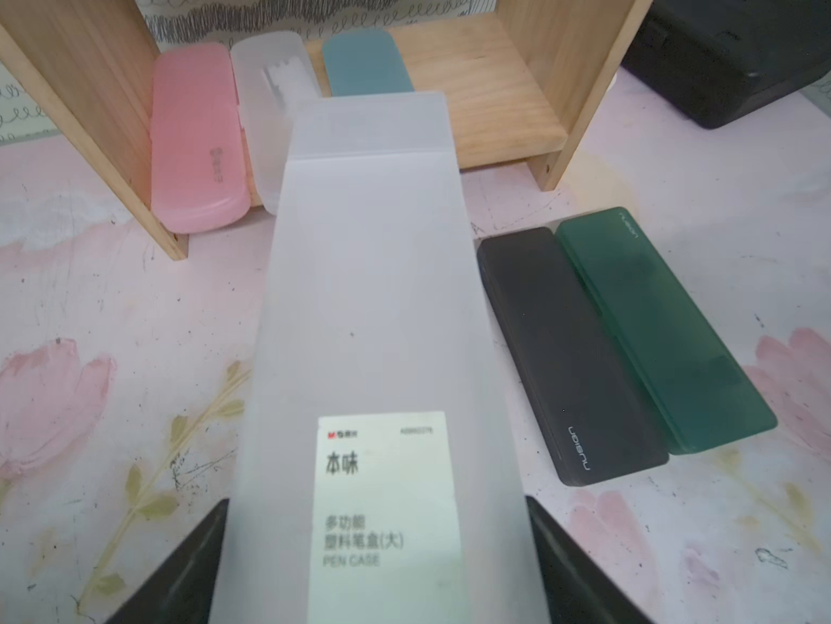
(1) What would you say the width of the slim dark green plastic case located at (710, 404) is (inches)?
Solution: approx. 2.9 in
